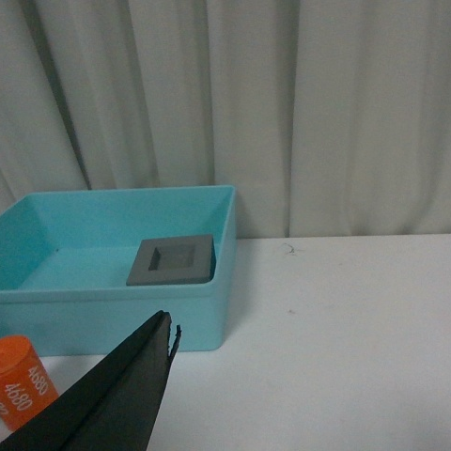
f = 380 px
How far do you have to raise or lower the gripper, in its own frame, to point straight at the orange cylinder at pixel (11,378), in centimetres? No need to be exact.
19 down
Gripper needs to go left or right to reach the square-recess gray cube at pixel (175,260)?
left
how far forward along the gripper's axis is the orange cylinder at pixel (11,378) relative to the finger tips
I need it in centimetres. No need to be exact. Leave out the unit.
13
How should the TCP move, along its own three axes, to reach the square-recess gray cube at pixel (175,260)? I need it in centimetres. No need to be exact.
13 left, 19 down, 30 forward
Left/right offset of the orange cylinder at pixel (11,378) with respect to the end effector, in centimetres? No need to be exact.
23 left
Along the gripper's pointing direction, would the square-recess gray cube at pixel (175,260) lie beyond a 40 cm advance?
no
